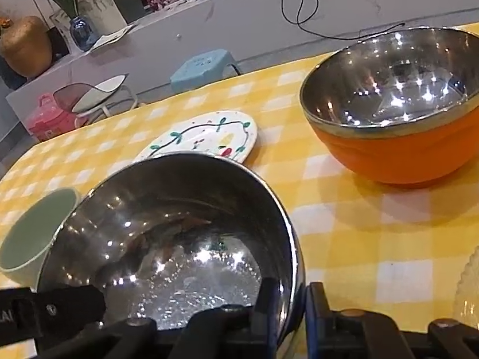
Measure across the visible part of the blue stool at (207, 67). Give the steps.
Physical size ~ 23.2 cm
Endpoints: (170, 80), (233, 59)
Size in pixels = sqrt((233 - 170)**2 + (80 - 59)**2) = 66 px
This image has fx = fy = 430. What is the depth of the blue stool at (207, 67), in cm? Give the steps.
Depth = focal length * physical size / size in pixels = 430 * 23.2 / 66 = 151.2 cm
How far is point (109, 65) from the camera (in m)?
1.84
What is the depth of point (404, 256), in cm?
23.4
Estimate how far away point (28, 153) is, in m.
0.65
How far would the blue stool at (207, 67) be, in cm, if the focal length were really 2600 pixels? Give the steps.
Depth = focal length * physical size / size in pixels = 2600 * 23.2 / 66 = 913.9 cm
